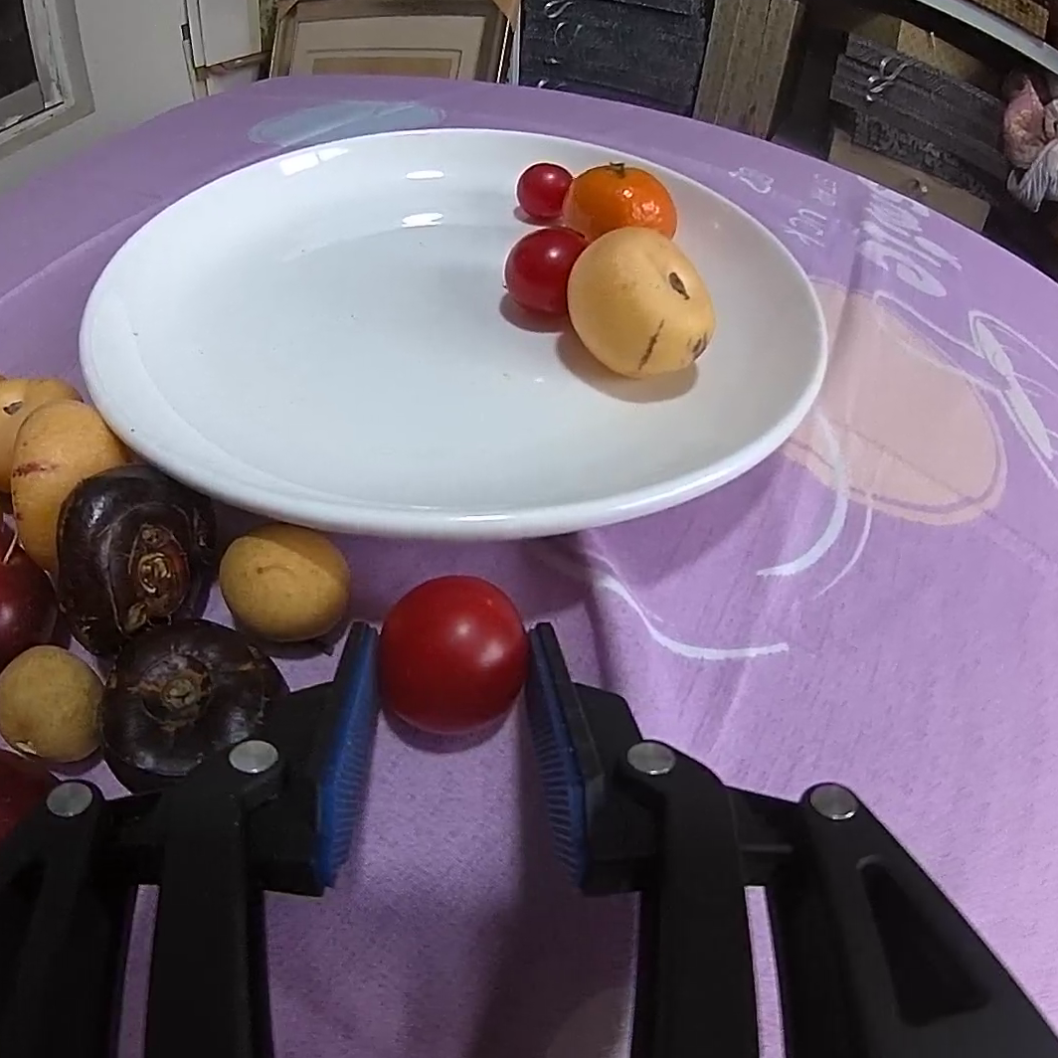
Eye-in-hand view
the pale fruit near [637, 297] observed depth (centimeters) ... 16.2
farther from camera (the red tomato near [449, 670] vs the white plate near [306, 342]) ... white plate
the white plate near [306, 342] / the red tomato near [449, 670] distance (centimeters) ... 13.7
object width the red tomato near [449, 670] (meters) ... 0.028
